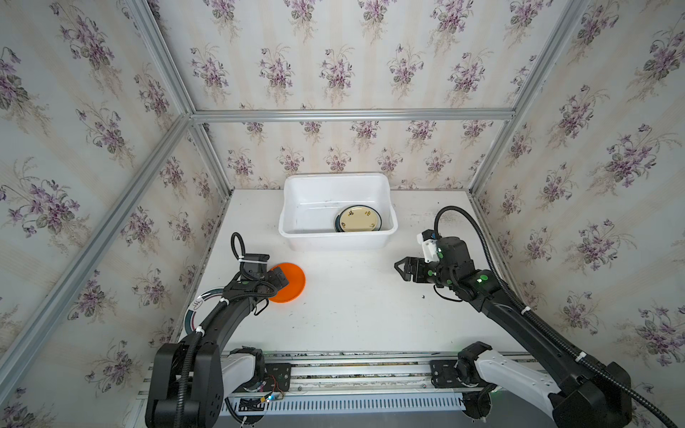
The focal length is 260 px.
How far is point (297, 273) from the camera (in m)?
0.954
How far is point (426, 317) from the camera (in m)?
0.863
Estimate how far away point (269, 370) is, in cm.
74.7
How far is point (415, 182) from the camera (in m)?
1.275
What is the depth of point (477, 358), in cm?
63.6
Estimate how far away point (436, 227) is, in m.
0.693
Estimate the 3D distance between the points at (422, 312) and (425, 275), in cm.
25.7
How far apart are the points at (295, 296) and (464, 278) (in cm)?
54.1
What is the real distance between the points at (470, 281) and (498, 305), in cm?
6.7
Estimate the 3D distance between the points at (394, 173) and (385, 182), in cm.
17.0
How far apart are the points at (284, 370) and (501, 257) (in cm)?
92.1
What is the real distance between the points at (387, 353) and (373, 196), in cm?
62.7
